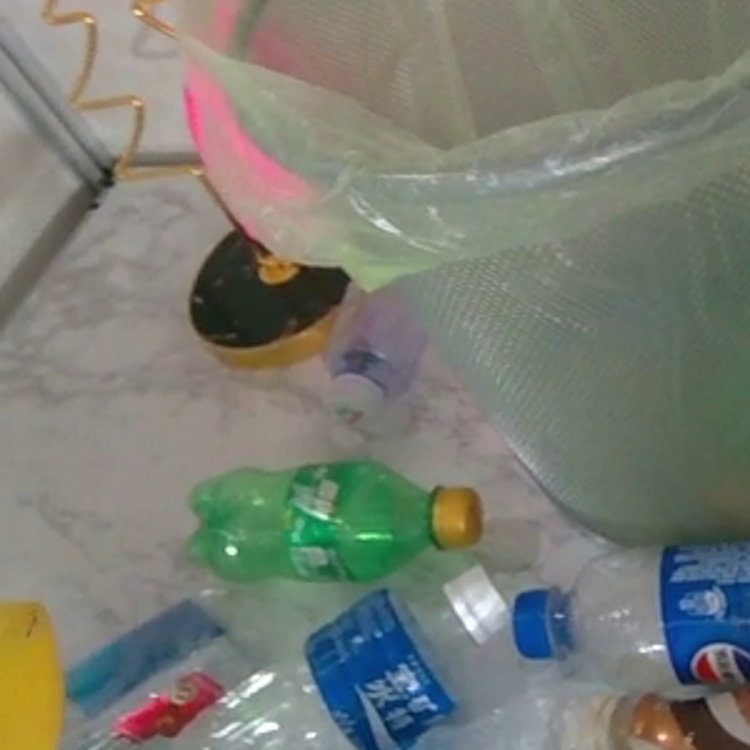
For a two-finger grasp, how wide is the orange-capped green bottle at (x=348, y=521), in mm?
About 59mm across.
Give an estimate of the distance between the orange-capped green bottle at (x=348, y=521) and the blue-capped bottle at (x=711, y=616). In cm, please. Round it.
It's about 18cm.
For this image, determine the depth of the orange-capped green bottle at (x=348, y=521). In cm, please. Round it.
Around 49cm.
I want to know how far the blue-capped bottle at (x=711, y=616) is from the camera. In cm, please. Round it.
Its depth is about 39cm.
